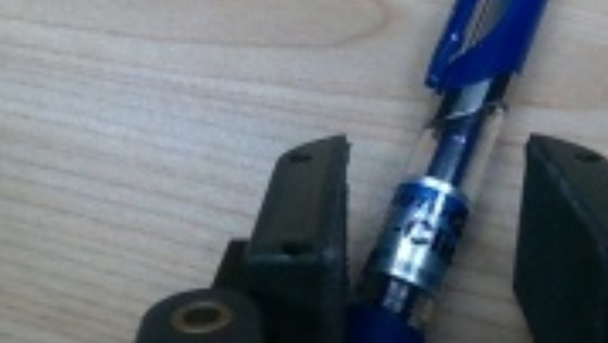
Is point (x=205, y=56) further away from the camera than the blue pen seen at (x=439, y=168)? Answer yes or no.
yes
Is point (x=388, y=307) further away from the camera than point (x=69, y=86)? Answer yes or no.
no
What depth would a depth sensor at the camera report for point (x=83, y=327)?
Looks like 11.1 cm.
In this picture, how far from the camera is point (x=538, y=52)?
It's roughly 12.3 cm from the lens.
